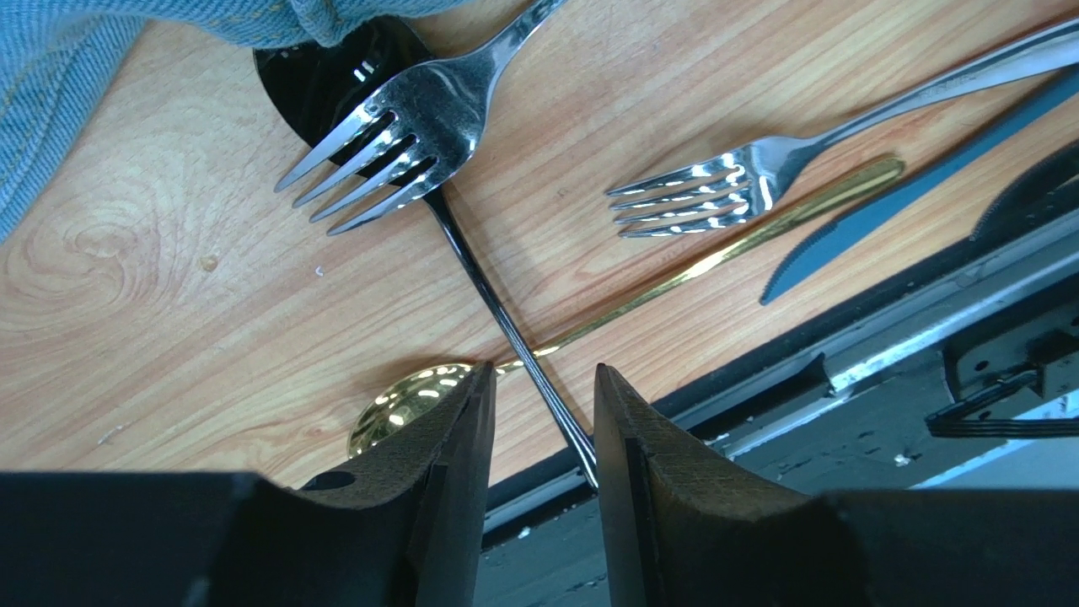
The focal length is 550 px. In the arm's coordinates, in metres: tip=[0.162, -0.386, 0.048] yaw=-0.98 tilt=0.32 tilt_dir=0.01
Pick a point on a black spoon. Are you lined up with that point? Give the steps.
Black spoon: at (492, 303)
Where the gripper would land: (523, 293)
Gap right in the picture ~ -0.011 m
Gap up in the picture ~ -0.001 m
Picture right, in the arm's axes = (cos(yaw), sin(yaw)) = (cos(-0.98), sin(-0.98)) = (0.557, -0.830)
Picture up, in the arm's axes = (-sin(yaw), cos(yaw)) = (0.830, 0.557)
Move = gap right * picture right + gap up * picture up = -0.011 * (0.557, -0.830) + (-0.001) * (0.830, 0.557) = (-0.007, 0.009) m
New position = tip + move = (0.162, -0.386) + (-0.007, 0.009) = (0.155, -0.377) m
Length of the move = sqrt((-0.007)**2 + 0.009**2) = 0.011 m
Lined up (within 0.02 m)? 0.011 < 0.02, so yes
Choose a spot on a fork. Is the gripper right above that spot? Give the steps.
Fork: at (393, 133)
Where the gripper would land: (523, 293)
Gap right in the picture ~ -0.033 m
Gap up in the picture ~ 0.060 m
Picture right, in the arm's axes = (cos(yaw), sin(yaw)) = (cos(-0.98), sin(-0.98)) = (0.557, -0.830)
Picture up, in the arm's axes = (-sin(yaw), cos(yaw)) = (0.830, 0.557)
Move = gap right * picture right + gap up * picture up = -0.033 * (0.557, -0.830) + 0.060 * (0.830, 0.557) = (0.031, 0.061) m
New position = tip + move = (0.162, -0.386) + (0.031, 0.061) = (0.193, -0.325) m
Length of the move = sqrt(0.031**2 + 0.061**2) = 0.068 m
Lined up (within 0.02 m)? 0.068 >= 0.02, so no
